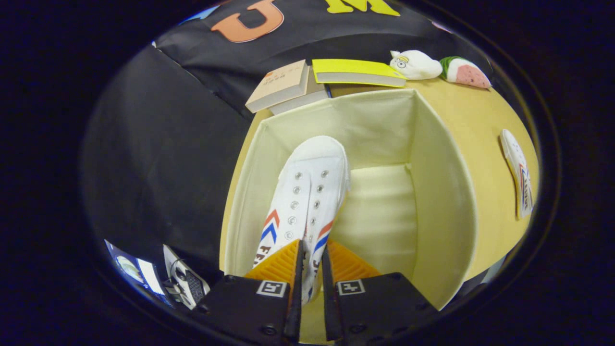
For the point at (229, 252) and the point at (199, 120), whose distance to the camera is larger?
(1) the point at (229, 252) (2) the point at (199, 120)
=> 2
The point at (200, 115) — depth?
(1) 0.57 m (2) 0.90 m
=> 1
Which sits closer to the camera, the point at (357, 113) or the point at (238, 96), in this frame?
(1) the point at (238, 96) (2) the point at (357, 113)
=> 2
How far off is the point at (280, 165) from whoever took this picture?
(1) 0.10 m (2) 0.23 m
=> 2
